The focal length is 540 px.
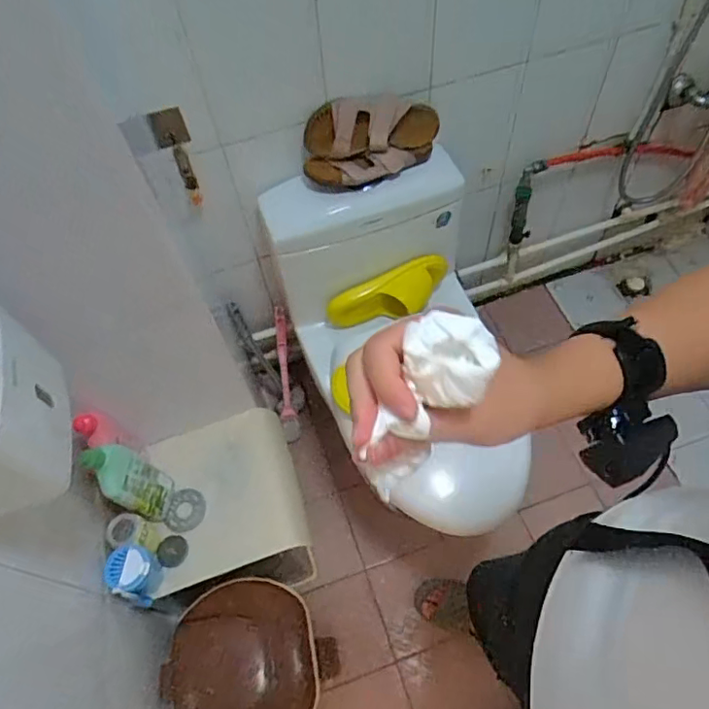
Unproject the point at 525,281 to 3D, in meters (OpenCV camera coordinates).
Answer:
(0.494, -0.212, 1.566)

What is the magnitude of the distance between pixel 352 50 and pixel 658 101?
2.355 feet

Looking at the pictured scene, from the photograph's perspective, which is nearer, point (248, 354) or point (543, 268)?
point (248, 354)

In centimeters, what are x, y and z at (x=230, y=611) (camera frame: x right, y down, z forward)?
(-22.3, 46.2, 97.6)

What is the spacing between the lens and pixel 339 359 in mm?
1121

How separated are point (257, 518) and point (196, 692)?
0.990ft

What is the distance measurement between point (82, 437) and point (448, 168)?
79.9 centimetres

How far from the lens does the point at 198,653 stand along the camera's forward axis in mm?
937

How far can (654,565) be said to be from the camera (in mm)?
332

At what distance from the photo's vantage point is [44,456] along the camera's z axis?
547 millimetres

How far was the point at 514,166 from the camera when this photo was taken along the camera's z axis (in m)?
1.248

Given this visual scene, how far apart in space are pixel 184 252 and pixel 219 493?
48.0 cm

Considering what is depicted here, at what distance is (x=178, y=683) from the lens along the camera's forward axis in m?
0.907

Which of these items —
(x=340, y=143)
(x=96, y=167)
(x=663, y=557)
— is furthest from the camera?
(x=340, y=143)

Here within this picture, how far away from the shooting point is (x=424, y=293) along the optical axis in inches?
44.75

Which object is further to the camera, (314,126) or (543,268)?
(543,268)

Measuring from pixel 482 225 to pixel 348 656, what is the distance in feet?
3.363

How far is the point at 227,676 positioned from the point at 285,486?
345 mm

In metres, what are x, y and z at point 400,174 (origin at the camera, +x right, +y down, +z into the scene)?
(0.085, -0.331, 0.998)

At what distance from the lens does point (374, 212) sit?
1.011 metres

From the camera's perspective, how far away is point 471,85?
104.3cm

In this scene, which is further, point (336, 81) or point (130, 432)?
point (336, 81)

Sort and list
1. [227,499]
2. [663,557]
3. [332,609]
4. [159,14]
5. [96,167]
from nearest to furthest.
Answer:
[663,557], [159,14], [96,167], [227,499], [332,609]
